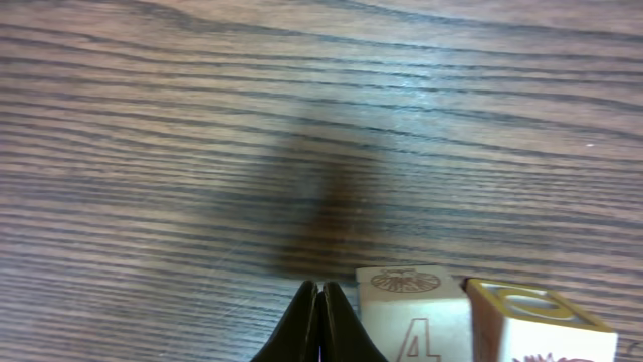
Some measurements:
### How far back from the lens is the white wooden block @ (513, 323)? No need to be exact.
Approximately 9 cm.

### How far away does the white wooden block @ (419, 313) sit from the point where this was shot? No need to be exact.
Approximately 9 cm.

